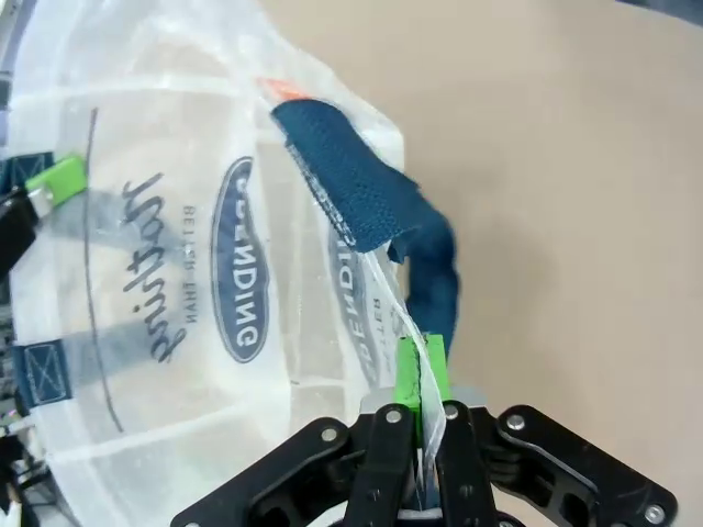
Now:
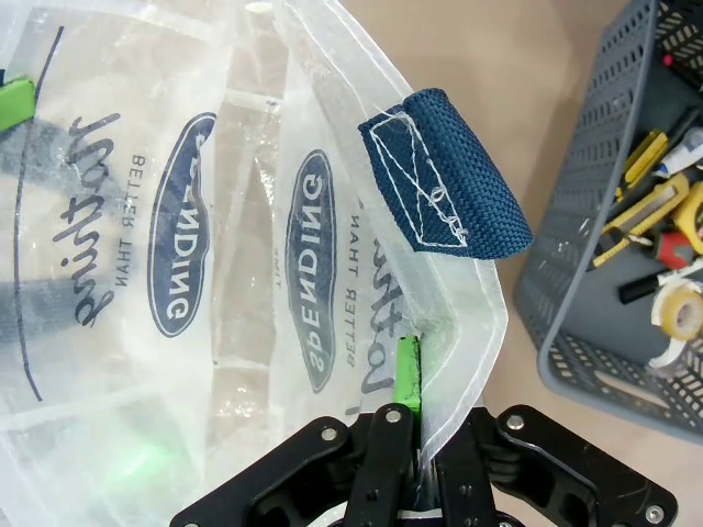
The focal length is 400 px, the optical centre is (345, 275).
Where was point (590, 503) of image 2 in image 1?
on the gripper
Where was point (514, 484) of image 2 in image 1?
on the gripper
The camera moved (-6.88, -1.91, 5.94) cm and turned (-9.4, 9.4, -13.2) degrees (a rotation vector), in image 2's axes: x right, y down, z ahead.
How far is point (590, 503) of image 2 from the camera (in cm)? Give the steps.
Same point in image 1: it moves with the camera, so can't triangulate
Estimated depth ≈ 6.5 cm
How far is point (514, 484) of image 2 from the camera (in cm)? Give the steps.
Same point in image 1: it moves with the camera, so can't triangulate
Estimated depth ≈ 9.2 cm
